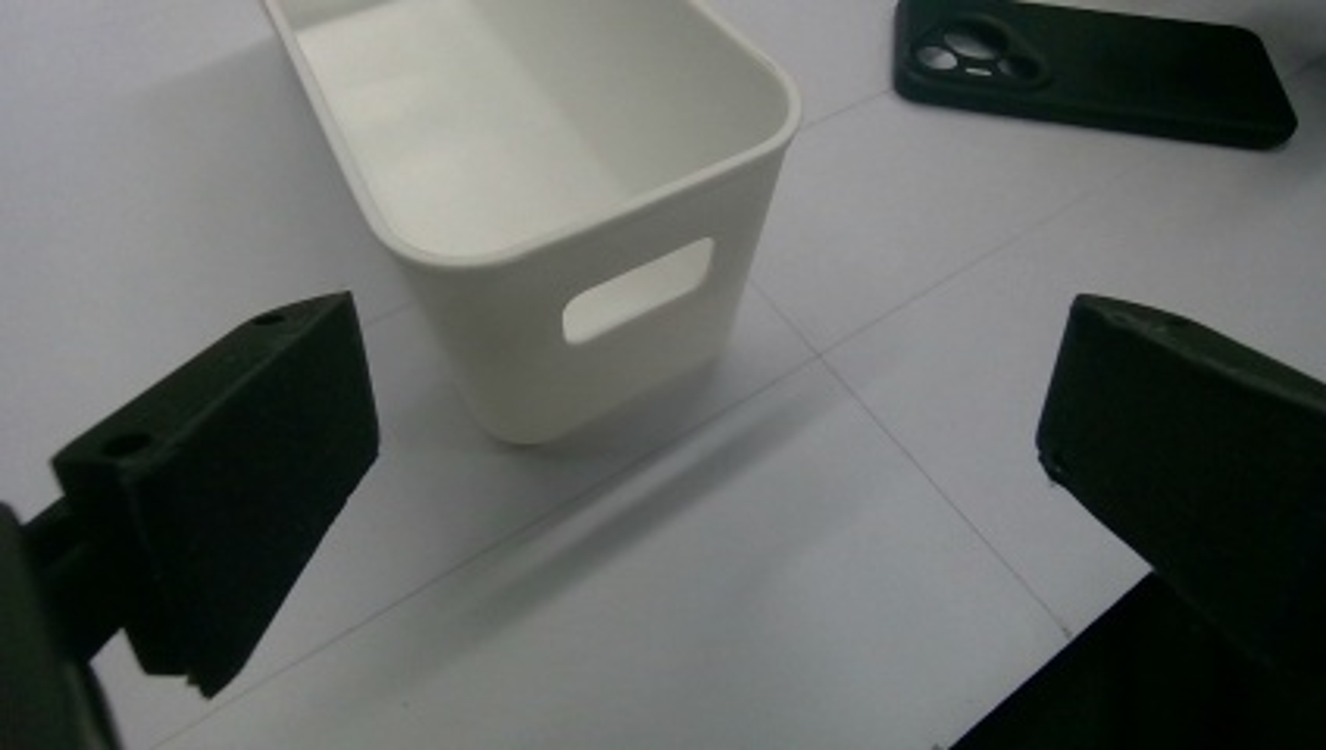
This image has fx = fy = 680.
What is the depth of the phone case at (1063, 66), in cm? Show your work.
Actual size: about 16.9 cm
Edges: (894, 47), (1283, 92)
Apparent size = sqrt((1283 - 894)^2 + (92 - 47)^2) = 392 px
Depth = focal length * actual size / apparent size = 680 * 16.9 / 392 = 29.3 cm
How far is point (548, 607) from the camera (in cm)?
18.4
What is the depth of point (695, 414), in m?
0.22
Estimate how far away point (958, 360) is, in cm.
23.0
